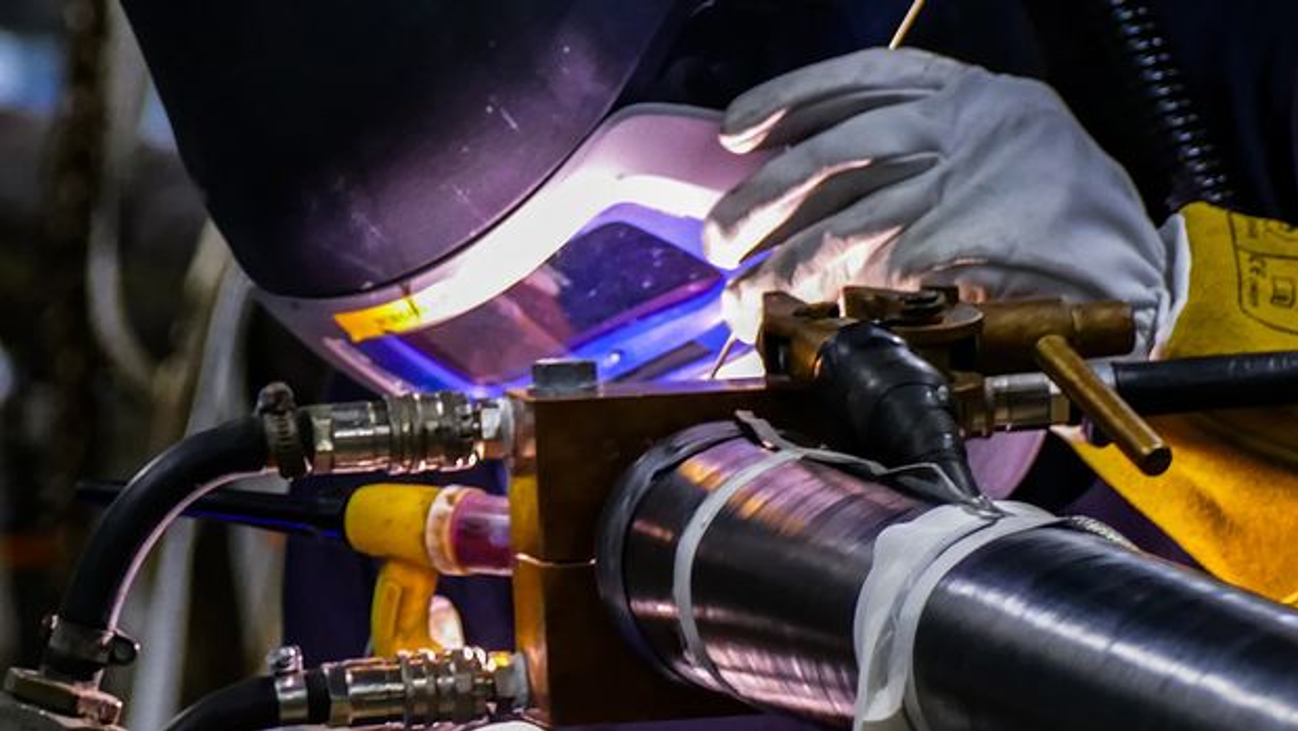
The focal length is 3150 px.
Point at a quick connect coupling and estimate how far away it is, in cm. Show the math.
Location: (426, 688)
Edge pixels: (327, 694), (528, 681)
Apparent size = √((528 − 327)² + (694 − 681)²) = 201 px
Physical size ≈ 6.6 cm
Distance = focal length × physical size ÷ apparent size = 3150 × 6.6 ÷ 201 = 103.4 cm
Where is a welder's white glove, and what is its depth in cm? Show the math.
Location: (930, 193)
Edge pixels: (721, 139), (1169, 248)
Apparent size = √((1169 − 721)² + (248 − 139)²) = 461 px
Physical size ≈ 17.9 cm
Distance = focal length × physical size ÷ apparent size = 3150 × 17.9 ÷ 461 = 122.3 cm
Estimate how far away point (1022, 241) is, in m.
1.20
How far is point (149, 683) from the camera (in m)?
1.56
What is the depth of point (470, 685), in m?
1.04
